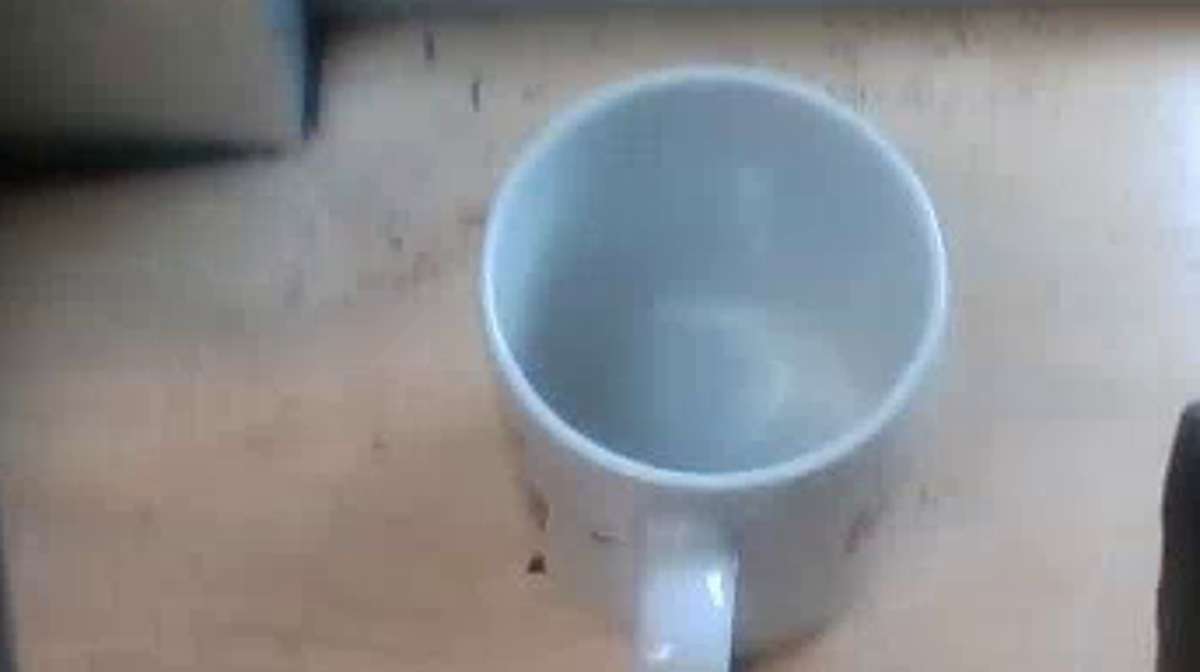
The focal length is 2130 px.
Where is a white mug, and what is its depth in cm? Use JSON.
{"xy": [718, 316], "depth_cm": 44.8}
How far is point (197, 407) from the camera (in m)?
0.464
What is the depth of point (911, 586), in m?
0.437
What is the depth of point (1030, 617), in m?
0.433
